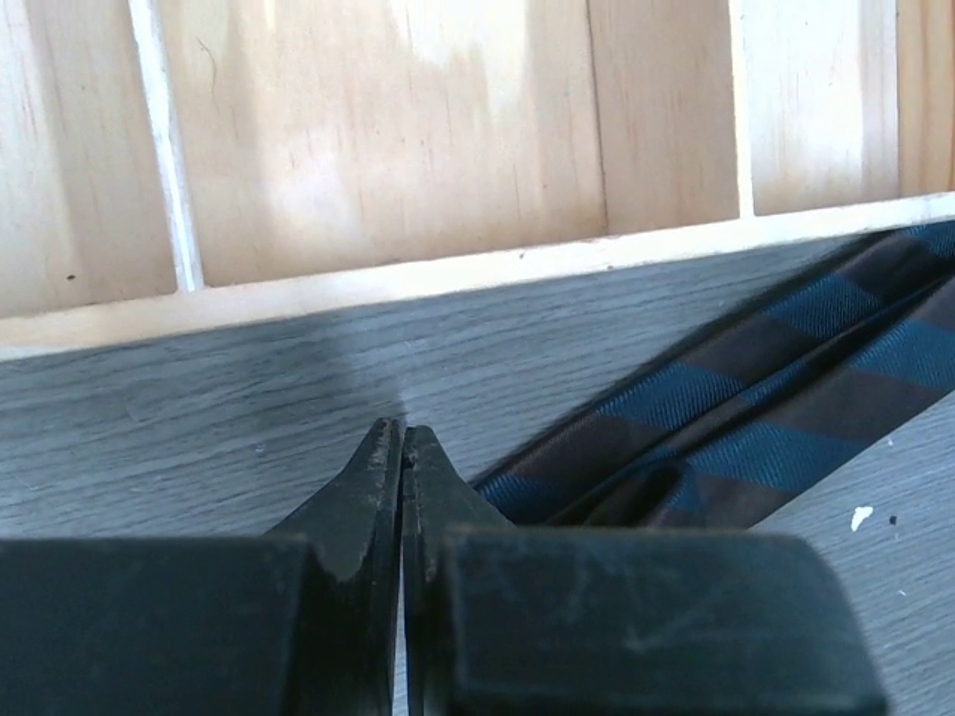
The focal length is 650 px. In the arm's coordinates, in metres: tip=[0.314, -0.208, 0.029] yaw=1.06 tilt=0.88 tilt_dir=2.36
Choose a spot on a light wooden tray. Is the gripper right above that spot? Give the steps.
Light wooden tray: at (132, 170)
Going straight down, the gripper lands at: (384, 431)
Offset right in the image ≈ -0.057 m
Offset up in the image ≈ 0.059 m
Image right, in the arm's axes = (cos(yaw), sin(yaw)) = (cos(1.06), sin(1.06)) = (0.489, 0.872)
Image up, in the arm's axes = (-sin(yaw), cos(yaw)) = (-0.872, 0.489)
Move = offset right · image right + offset up · image up = -0.057 · (0.489, 0.872) + 0.059 · (-0.872, 0.489) = (-0.079, -0.021) m
New position = tip + move = (0.314, -0.208) + (-0.079, -0.021) = (0.235, -0.229) m
Length of the move = √((-0.079)² + (-0.021)²) = 0.082 m
Lined up (within 0.02 m)? 0.082 ≥ 0.02, so no
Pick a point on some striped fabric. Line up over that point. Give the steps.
Striped fabric: at (733, 425)
Going straight down, the gripper lands at: (384, 431)
Offset right in the image ≈ 0.102 m
Offset up in the image ≈ -0.002 m
Image right, in the arm's axes = (cos(yaw), sin(yaw)) = (cos(1.06), sin(1.06)) = (0.489, 0.872)
Image up, in the arm's axes = (-sin(yaw), cos(yaw)) = (-0.872, 0.489)
Move = offset right · image right + offset up · image up = 0.102 · (0.489, 0.872) + (-0.002) · (-0.872, 0.489) = (0.052, 0.088) m
New position = tip + move = (0.314, -0.208) + (0.052, 0.088) = (0.366, -0.120) m
Length of the move = √(0.052² + 0.088²) = 0.102 m
Already lined up (within 0.02 m)? 0.102 ≥ 0.02, so no
